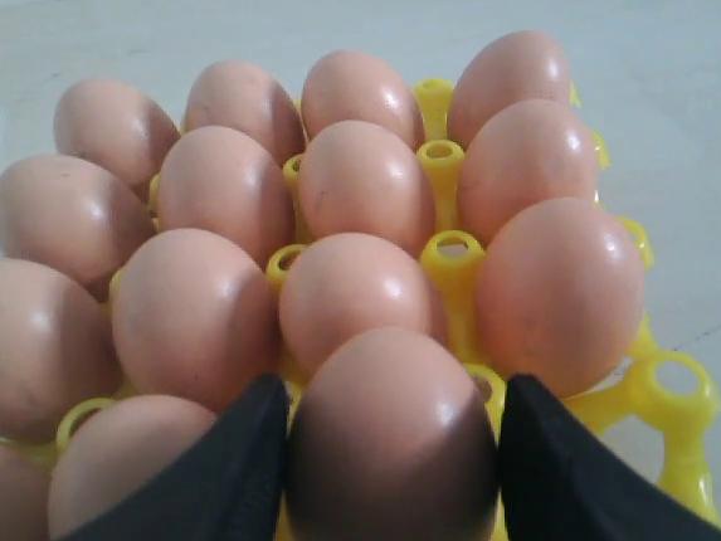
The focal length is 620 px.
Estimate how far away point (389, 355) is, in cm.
10.8
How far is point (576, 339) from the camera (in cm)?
15.1
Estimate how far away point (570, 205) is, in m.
0.160
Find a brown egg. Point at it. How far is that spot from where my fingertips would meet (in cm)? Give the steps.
Where the fingertips would meet: pixel (397, 419), depth: about 12.0 cm
Brown egg: pixel (379, 409), depth: about 10.1 cm
Ahead = object depth - fingertip depth = 10.1 - 12.0 = -1.9 cm
Right of the fingertips: about -0.3 cm
Down from the fingertips: about -0.7 cm
Total distance = sqrt(ahead^2 + right^2 + down^2) = sqrt((-1.9)^2 + (-0.3)^2 + (-0.7)^2) = 2.0 cm
